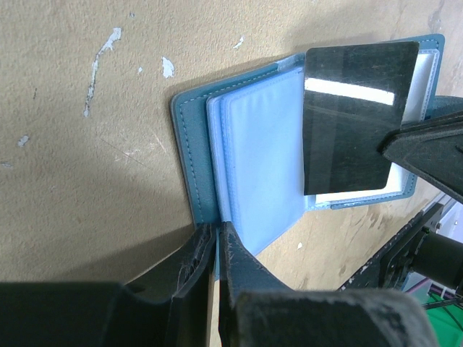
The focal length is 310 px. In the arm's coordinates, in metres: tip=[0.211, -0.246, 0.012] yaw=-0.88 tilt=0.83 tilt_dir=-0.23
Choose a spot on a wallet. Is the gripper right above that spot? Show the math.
Wallet: at (261, 173)
Going straight down, the gripper lands at: (205, 221)
Gap right in the picture ≈ 0.024 m
Gap up in the picture ≈ 0.024 m
Picture right, in the arm's axes = (cos(yaw), sin(yaw)) = (cos(-0.88), sin(-0.88)) = (0.637, -0.771)
Picture up, in the arm's axes = (-sin(yaw), cos(yaw)) = (0.771, 0.637)
Move = gap right * picture right + gap up * picture up = 0.024 * (0.637, -0.771) + 0.024 * (0.771, 0.637) = (0.034, -0.003) m
New position = tip + move = (0.211, -0.246) + (0.034, -0.003) = (0.245, -0.249) m
Distance to move = sqrt(0.034^2 + (-0.003)^2) = 0.034 m
Lined up (within 0.02 m)? 0.034 >= 0.02, so no
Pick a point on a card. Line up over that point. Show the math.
Card: at (356, 119)
Going straight down, the gripper lands at: (205, 221)
Gap right in the picture ≈ 0.080 m
Gap up in the picture ≈ 0.047 m
Picture right, in the arm's axes = (cos(yaw), sin(yaw)) = (cos(-0.88), sin(-0.88)) = (0.637, -0.771)
Picture up, in the arm's axes = (-sin(yaw), cos(yaw)) = (0.771, 0.637)
Move = gap right * picture right + gap up * picture up = 0.080 * (0.637, -0.771) + 0.047 * (0.771, 0.637) = (0.087, -0.032) m
New position = tip + move = (0.211, -0.246) + (0.087, -0.032) = (0.298, -0.278) m
Distance to move = sqrt(0.087^2 + (-0.032)^2) = 0.093 m
Lined up before moving (within 0.02 m)? 0.093 >= 0.02, so no
